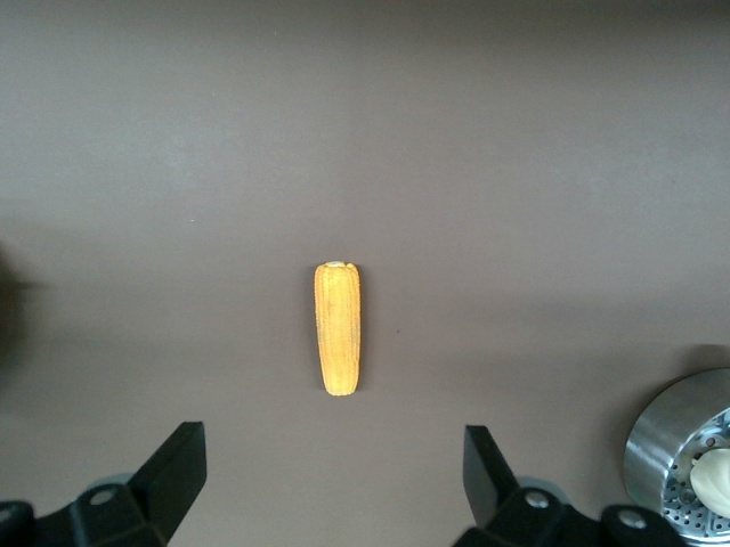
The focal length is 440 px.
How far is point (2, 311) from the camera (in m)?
0.55
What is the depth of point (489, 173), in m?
0.51
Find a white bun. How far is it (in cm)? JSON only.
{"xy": [713, 480], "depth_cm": 51.0}
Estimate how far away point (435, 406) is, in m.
0.55
